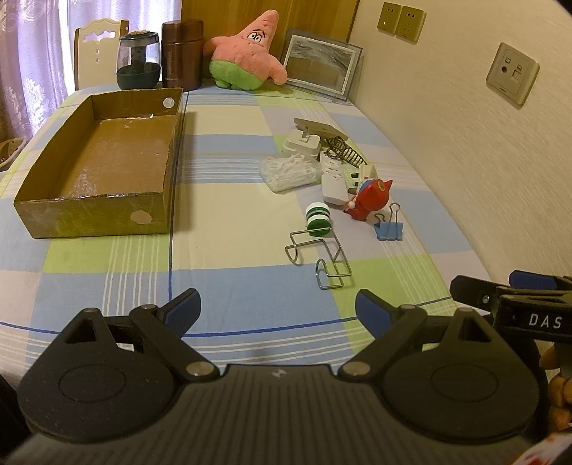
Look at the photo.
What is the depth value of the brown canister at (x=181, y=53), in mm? 525 millimeters
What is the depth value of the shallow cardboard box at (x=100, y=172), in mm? 348 millimeters
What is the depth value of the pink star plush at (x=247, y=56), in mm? 550 millimeters
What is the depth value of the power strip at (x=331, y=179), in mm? 394 millimeters
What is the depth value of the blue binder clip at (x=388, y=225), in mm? 350 millimeters
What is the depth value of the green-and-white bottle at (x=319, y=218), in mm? 318 millimeters
